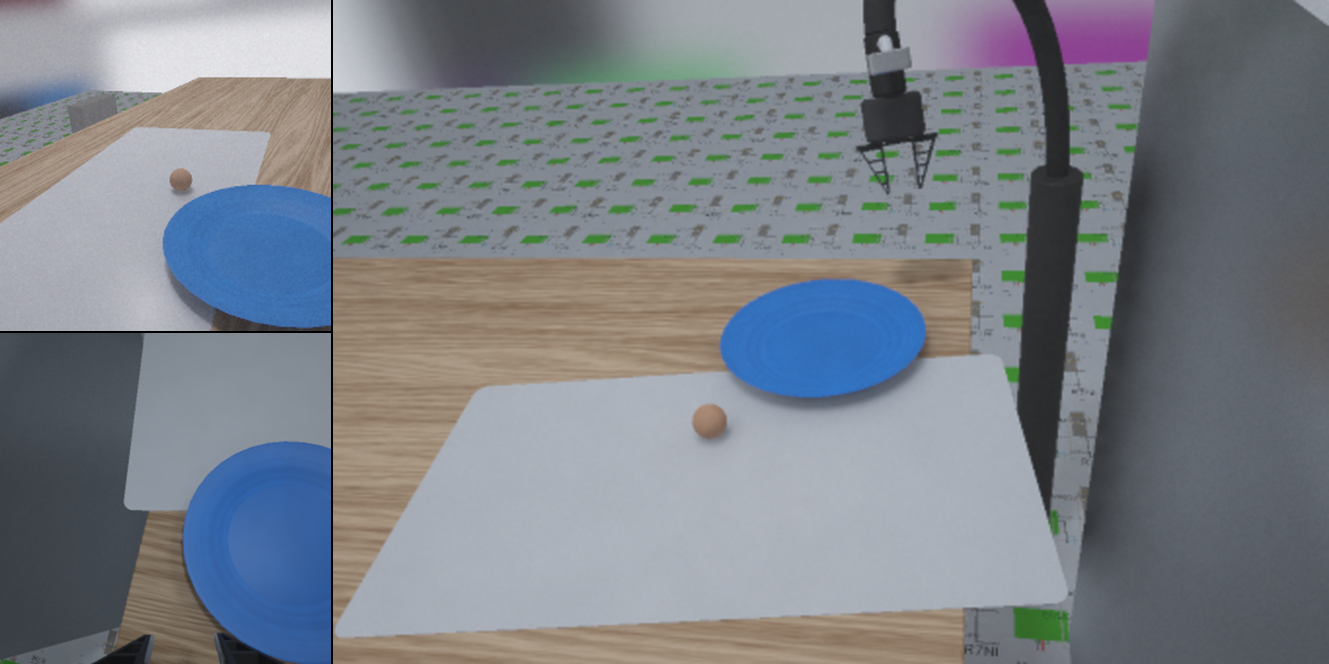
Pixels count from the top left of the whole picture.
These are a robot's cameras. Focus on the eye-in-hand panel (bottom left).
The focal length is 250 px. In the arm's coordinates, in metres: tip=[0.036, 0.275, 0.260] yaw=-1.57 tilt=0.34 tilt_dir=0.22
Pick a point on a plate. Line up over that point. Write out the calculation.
Plate: pixel (302, 553)
Where the gripper would land: (194, 620)
Gap right in the picture ≈ 0.138 m
Gap up in the picture ≈ 0.076 m
Picture right, in the arm's axes = (cos(yaw), sin(yaw)) = (cos(-1.57), sin(-1.57)) = (0.001, -1.000)
Picture up, in the arm's axes = (-sin(yaw), cos(yaw)) = (1.000, 0.001)
Move = gap right · picture right + gap up · picture up = 0.138 · (0.001, -1.000) + 0.076 · (1.000, 0.001) = (0.076, -0.138) m
Target = tip + move = (0.036, 0.275) + (0.076, -0.138) = (0.112, 0.137) m
Length of the move = √(0.076² + (-0.138)²) = 0.158 m
Lined up before the move (within 0.02 m)? 0.158 ≥ 0.02, so no
